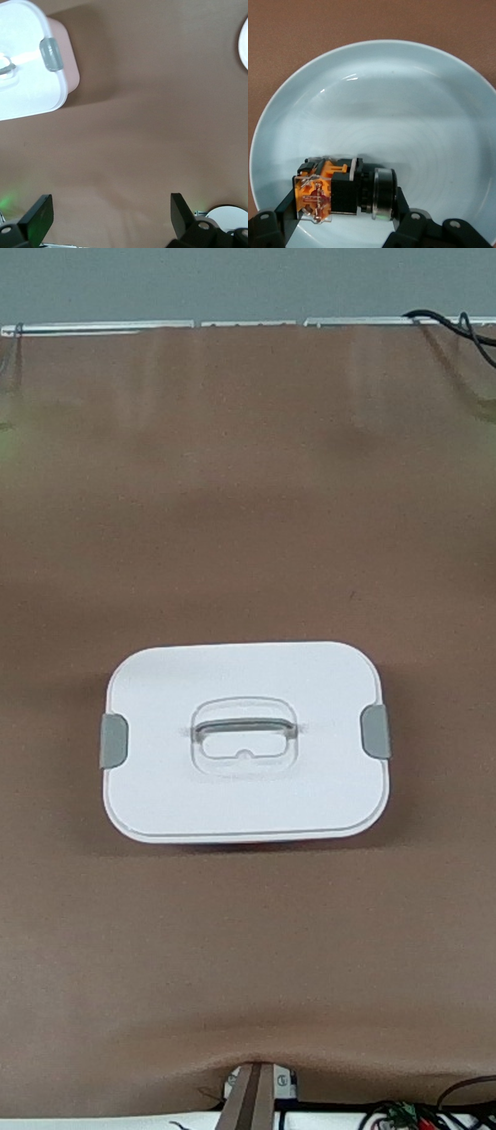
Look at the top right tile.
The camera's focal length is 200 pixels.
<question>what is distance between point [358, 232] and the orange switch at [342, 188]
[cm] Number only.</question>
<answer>6.3</answer>
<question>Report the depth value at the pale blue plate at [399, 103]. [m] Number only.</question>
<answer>0.141</answer>
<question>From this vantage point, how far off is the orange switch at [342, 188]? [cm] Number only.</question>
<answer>12.4</answer>
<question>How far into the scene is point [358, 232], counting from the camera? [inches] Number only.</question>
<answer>6.4</answer>
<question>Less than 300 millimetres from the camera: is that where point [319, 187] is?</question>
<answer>Yes</answer>
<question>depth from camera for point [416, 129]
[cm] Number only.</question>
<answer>14.5</answer>
